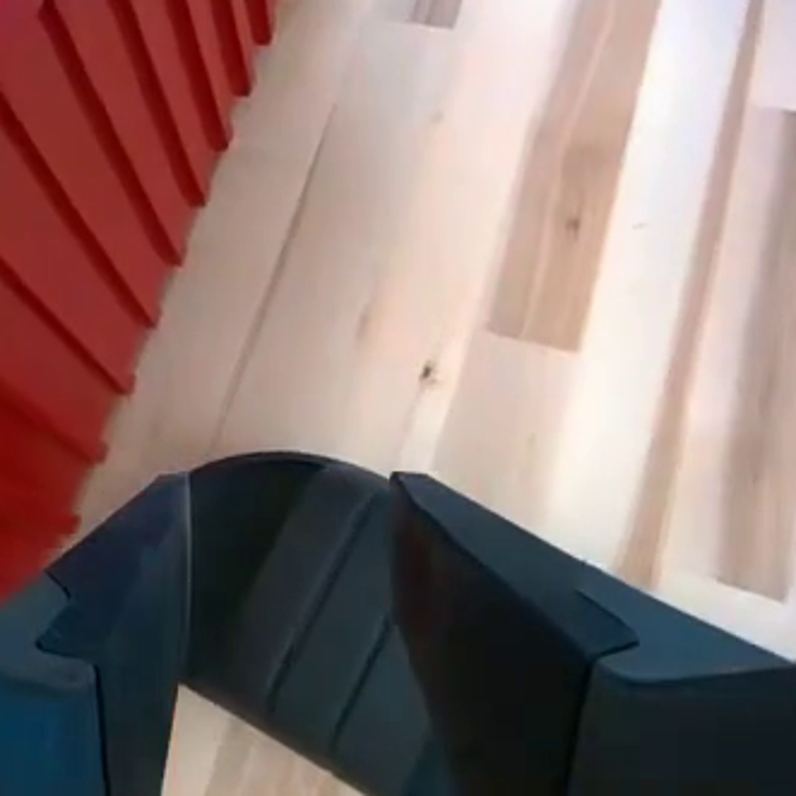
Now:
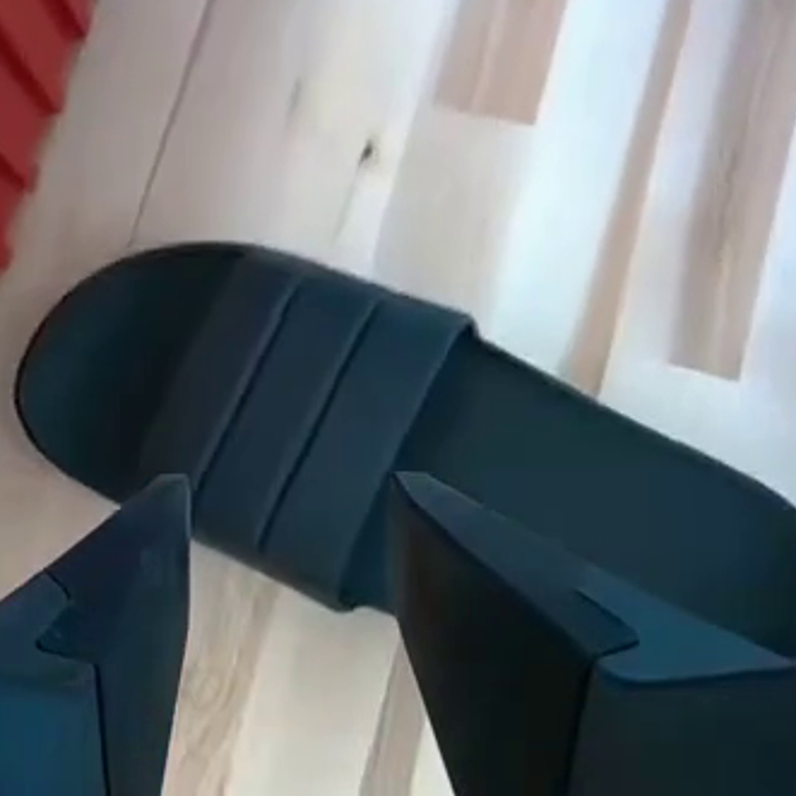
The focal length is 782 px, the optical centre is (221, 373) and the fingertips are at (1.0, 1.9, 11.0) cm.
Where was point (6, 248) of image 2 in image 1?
[102, 445]
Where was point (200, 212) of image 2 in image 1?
[278, 423]
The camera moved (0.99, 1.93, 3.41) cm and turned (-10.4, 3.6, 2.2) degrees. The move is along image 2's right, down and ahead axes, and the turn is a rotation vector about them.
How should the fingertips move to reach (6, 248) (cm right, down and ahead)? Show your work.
In image 1: (102, 445)
Lens distortion: small
Without the rotation = (102, 445) rotated by (10.4, -3.6, -2.2) degrees = (51, 308)
Disparity in y = 308 - 248 = 60 px
Pixels from centre = 308 - 373 = -65 px
Depth = (focal length * move down - pixels from centre * move ahead) / disparity = (782 * 1.93 - (-65) * 3.41) / 60 = (1509.26 - (-221.65)) / 60 = 1730.91 / 60 = 28.8 cm
Right of the camera = (x - centre x) * depth / focal length = (6 - 221) * 28.8 / 782 = -7.9 cm
Down from the camera = (y - centre y) * depth / focal length = (248 - 373) * 28.8 / 782 = -4.6 cm
From the fingertips = (right, down, depth) - fingertips = (-7.9, -4.6, 28.8) - (1.0, 1.9, 11.0) = (-8.9, -6.5, 17.8) cm
Between the fingers? no
